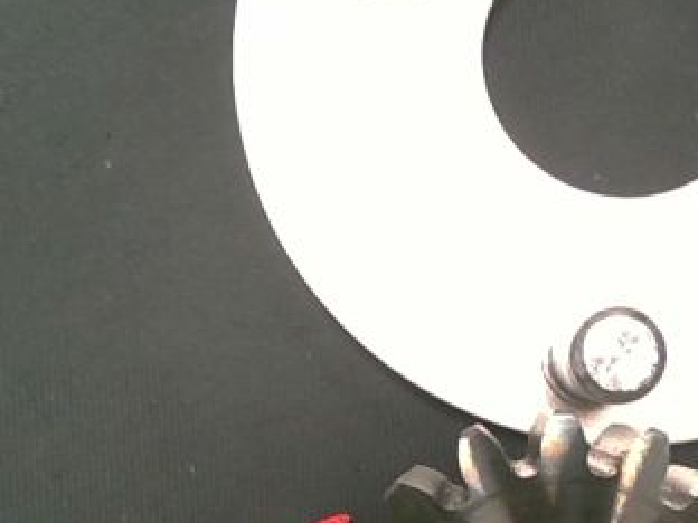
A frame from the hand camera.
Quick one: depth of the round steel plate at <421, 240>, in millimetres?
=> It's roughly 153 mm from the lens.
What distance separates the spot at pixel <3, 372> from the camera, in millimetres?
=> Approximately 163 mm.
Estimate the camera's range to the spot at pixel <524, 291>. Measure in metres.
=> Around 0.150 m.
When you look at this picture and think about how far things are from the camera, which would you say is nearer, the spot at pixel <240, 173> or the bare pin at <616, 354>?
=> That's the bare pin at <616, 354>.
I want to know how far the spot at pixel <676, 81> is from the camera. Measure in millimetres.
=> About 157 mm from the camera.
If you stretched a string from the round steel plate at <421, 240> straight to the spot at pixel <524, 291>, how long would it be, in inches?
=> Around 0.8 in.
